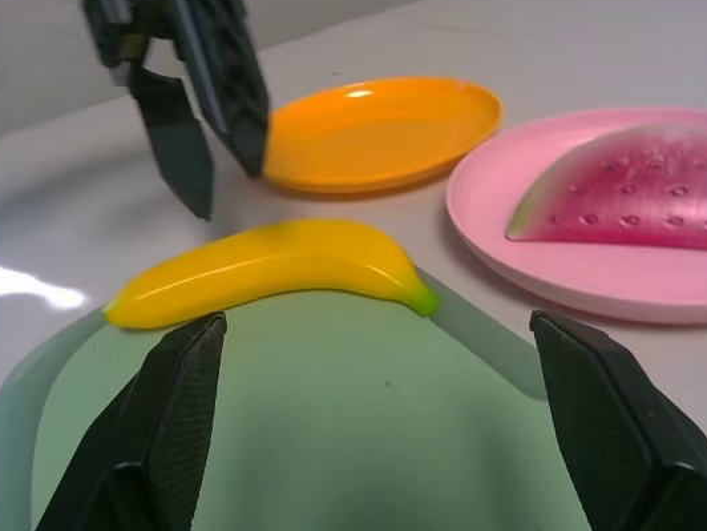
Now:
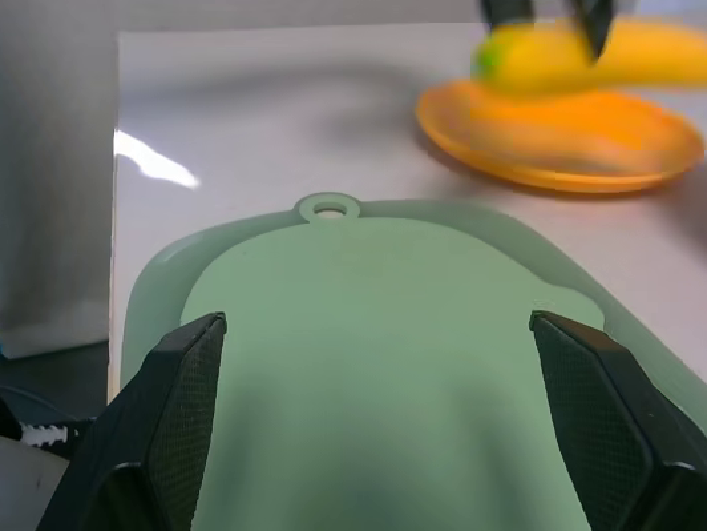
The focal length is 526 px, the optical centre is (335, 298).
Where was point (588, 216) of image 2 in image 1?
[412, 204]
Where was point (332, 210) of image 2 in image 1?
hidden
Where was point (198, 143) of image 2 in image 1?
[43, 245]
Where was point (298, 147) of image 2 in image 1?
[141, 219]
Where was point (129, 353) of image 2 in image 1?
out of view
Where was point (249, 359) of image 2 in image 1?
hidden
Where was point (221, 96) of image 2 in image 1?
[62, 189]
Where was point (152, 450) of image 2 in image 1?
on the gripper
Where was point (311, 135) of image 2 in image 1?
[153, 202]
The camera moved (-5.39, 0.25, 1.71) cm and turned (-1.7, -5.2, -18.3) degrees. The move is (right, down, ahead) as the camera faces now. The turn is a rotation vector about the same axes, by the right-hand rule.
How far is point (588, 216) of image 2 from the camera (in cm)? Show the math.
In image 1: (412, 204)
Lens distortion: small
Without the rotation = (412, 204) rotated by (1.7, 5.2, 18.3) degrees = (490, 223)
Parallax in x = 490 - 588 = -98 px
Pixels from centre = 490 - 335 = 155 px
Depth = (focal length × move right - pixels from centre × move ahead) / parallax = (526 × (-5.39) - 155 × 1.71) / (-98) = (-2835.14 - 265.05) / (-98) = -3100.19 / (-98) = 31.6 cm
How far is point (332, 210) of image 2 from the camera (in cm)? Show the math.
In image 1: hidden, so can't triangulate
Estimated depth ≈ 31.6 cm
